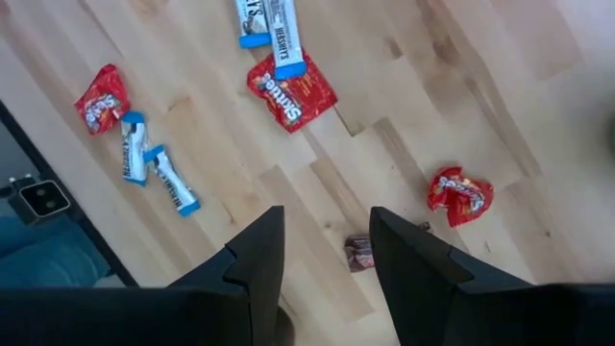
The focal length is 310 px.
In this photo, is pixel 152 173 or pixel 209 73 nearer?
pixel 209 73

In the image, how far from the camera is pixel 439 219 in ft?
1.122

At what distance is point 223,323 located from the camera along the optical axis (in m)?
0.049

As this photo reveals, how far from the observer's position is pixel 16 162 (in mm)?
410

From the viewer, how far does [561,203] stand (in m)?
0.316

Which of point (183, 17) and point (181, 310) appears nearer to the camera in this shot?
point (181, 310)

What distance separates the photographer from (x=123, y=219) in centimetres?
41.8

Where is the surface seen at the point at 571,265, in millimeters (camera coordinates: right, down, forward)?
(282, 101, 328)

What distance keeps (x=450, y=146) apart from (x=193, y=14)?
12.18 inches

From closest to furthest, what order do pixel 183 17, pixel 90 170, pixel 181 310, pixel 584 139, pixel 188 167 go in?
pixel 181 310, pixel 584 139, pixel 183 17, pixel 188 167, pixel 90 170

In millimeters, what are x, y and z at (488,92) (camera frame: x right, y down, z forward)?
(180, -77, 306)

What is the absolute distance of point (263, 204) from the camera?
1.235 feet

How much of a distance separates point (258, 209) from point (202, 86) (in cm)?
15.7

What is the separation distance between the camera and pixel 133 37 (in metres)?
0.358

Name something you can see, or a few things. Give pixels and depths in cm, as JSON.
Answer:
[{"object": "brown bar", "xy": [359, 252], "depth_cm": 34.9}]

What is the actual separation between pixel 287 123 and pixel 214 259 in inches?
10.96

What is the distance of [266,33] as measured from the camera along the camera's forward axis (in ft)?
1.057

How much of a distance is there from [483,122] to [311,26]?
0.200 meters
